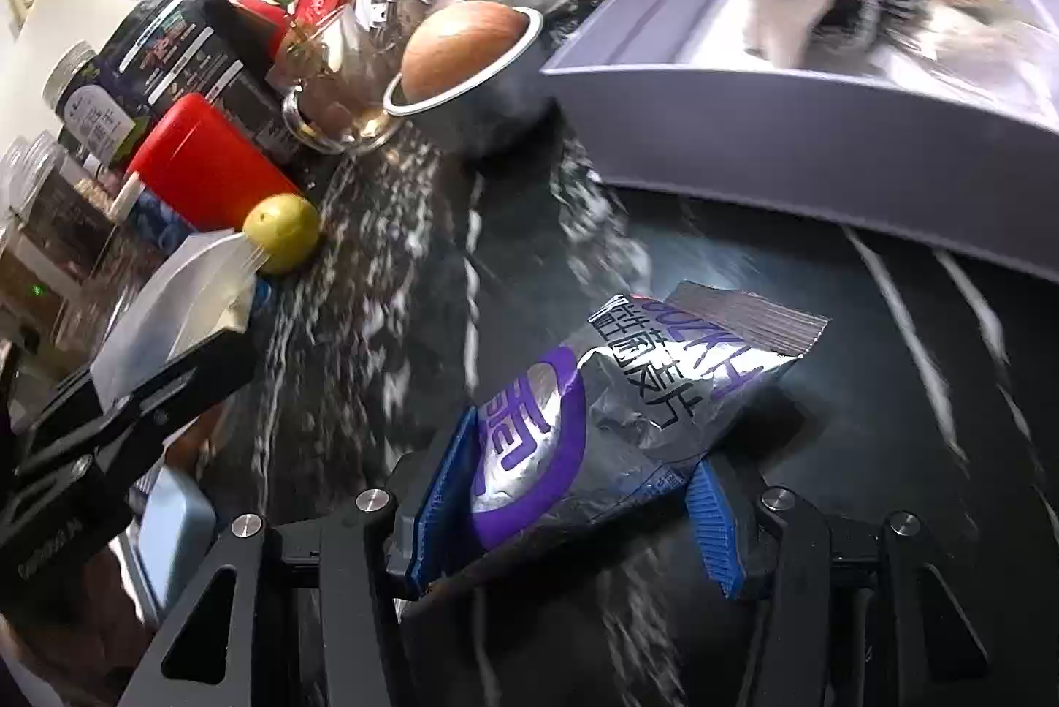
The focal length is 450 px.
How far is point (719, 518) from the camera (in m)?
0.07
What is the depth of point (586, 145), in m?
0.18
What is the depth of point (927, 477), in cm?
8.7
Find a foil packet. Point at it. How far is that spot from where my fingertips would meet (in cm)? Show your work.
Where the fingertips would meet: pixel (580, 416), depth ~ 12.9 cm
Foil packet: pixel (606, 425), depth ~ 9.4 cm
Ahead = object depth - fingertip depth = 9.4 - 12.9 = -3.5 cm
Right of the fingertips ~ 0.5 cm
Down from the fingertips ~ -0.8 cm
Total distance = sqrt(ahead**2 + right**2 + down**2) = sqrt((-3.5)**2 + 0.5**2 + (-0.8)**2) = 3.6 cm
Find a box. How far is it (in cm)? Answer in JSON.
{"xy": [700, 111], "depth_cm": 13.1}
